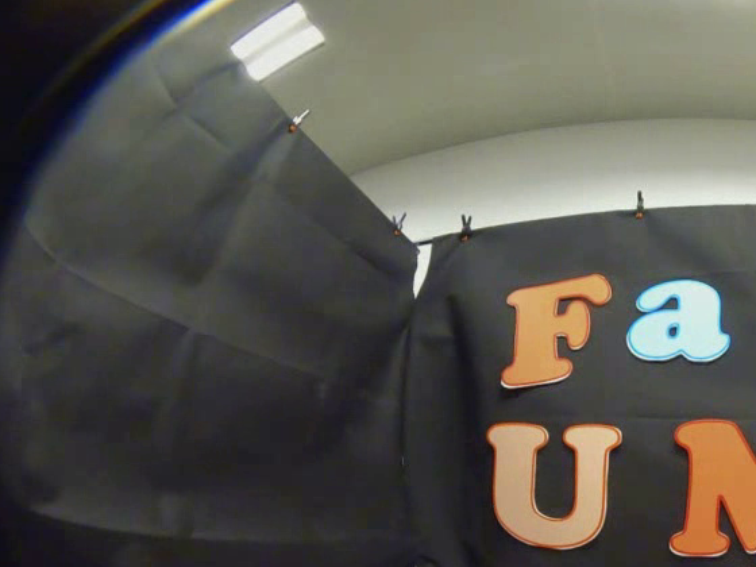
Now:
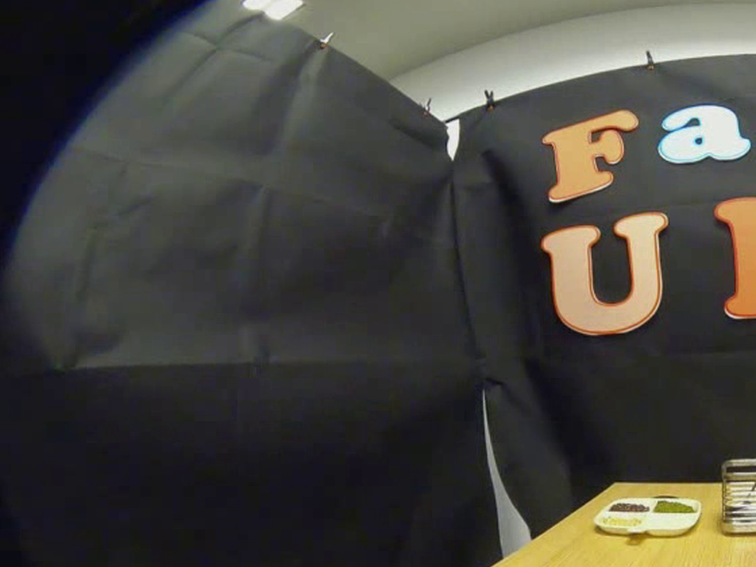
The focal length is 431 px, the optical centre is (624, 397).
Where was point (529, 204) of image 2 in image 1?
[483, 377]
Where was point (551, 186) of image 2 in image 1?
[505, 367]
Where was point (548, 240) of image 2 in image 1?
[494, 432]
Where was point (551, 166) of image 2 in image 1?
[510, 338]
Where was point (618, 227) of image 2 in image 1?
[568, 435]
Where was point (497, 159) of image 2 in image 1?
[460, 309]
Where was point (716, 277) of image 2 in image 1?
[665, 508]
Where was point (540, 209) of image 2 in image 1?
[491, 391]
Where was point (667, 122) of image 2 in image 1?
[643, 299]
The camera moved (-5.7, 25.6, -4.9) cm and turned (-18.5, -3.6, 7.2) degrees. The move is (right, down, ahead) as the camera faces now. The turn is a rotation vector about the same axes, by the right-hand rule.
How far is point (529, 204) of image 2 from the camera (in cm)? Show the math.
Same point in image 1: (483, 377)
Lens distortion: too large to triangulate
Estimated depth ≈ 107.0 cm
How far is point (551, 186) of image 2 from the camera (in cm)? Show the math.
Same point in image 1: (505, 367)
Lens distortion: too large to triangulate
Estimated depth ≈ 104.8 cm
